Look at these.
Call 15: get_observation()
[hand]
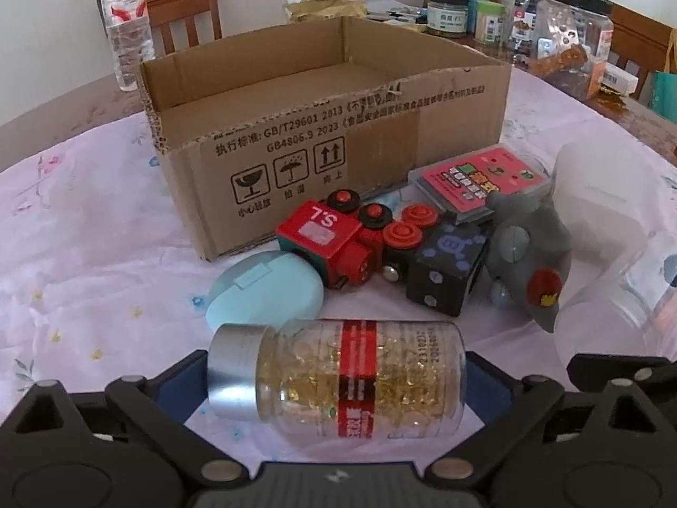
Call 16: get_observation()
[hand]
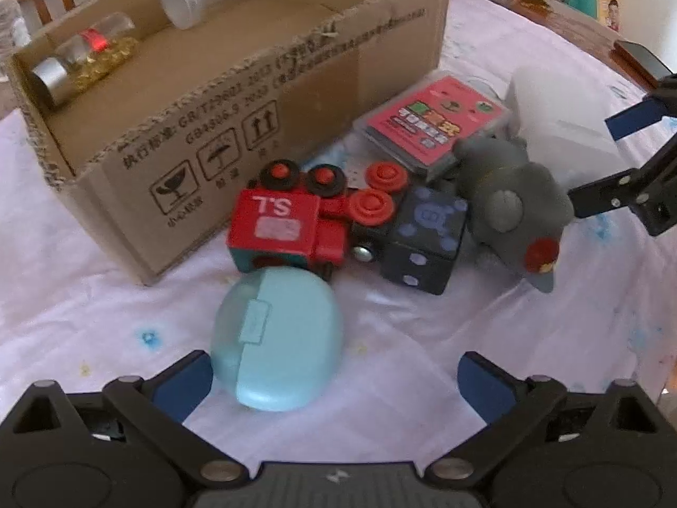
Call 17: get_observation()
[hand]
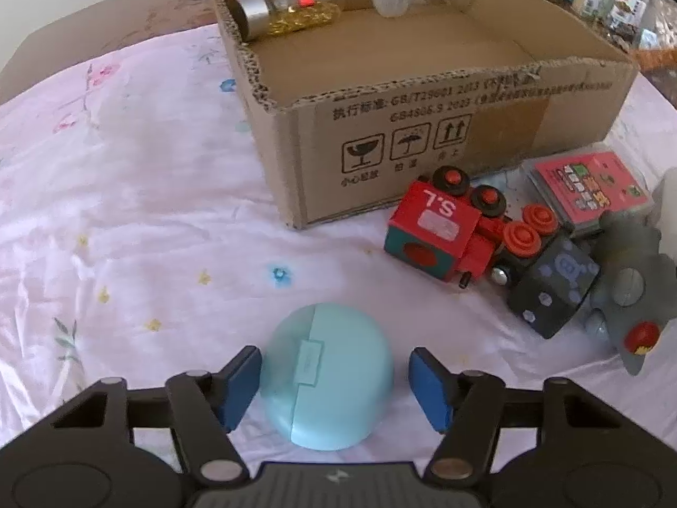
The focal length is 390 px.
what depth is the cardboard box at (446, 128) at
Roughly 172 mm from the viewpoint.
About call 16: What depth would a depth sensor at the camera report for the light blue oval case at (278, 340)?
It's 135 mm away.
